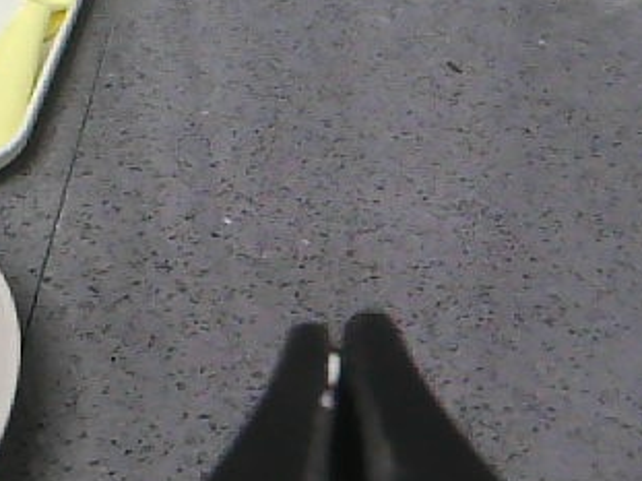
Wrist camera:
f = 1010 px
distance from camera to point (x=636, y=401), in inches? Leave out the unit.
13.3

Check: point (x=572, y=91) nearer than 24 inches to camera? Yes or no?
yes

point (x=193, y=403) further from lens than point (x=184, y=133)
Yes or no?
no

